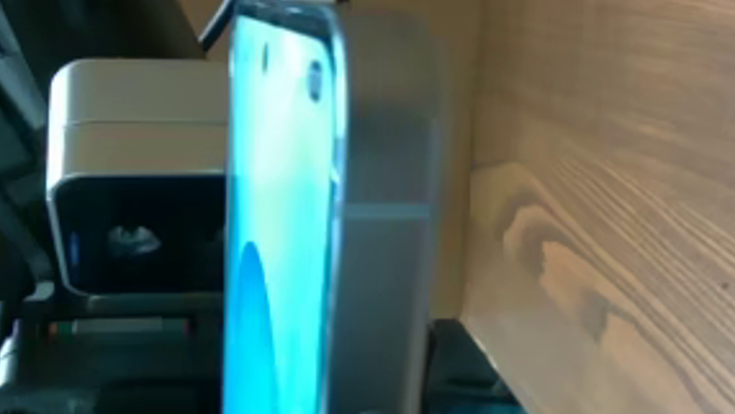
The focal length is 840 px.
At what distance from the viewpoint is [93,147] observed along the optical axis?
12.3 centimetres

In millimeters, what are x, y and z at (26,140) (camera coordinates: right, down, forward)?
(-94, -18, 223)

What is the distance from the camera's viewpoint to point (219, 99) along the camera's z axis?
12.9 cm

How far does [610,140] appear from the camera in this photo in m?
0.670

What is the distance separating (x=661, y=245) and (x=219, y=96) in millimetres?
531

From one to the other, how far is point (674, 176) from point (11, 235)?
0.475 m

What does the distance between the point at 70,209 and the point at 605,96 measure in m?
0.601

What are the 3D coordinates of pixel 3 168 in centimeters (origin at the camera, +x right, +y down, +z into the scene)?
(-10.2, -1.1, 22.7)

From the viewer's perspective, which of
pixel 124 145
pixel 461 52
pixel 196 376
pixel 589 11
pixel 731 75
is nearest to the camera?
pixel 124 145

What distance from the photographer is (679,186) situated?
0.583m

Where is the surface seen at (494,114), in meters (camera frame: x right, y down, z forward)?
(0.132, -0.097, 0.902)

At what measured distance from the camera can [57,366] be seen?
16.1 cm

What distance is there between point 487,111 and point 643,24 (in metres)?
0.316

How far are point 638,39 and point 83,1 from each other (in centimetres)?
50.7

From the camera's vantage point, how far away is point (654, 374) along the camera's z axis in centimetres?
62.4

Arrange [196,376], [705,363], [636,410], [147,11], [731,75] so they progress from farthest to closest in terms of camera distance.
[636,410] → [705,363] → [731,75] → [147,11] → [196,376]

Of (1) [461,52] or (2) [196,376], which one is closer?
(2) [196,376]

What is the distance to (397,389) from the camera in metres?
0.066

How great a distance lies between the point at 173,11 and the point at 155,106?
0.331ft

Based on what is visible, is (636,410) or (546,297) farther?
(546,297)

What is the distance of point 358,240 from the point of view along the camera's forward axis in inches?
2.48

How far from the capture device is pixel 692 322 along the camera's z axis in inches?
22.66

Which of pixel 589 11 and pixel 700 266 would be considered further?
pixel 589 11
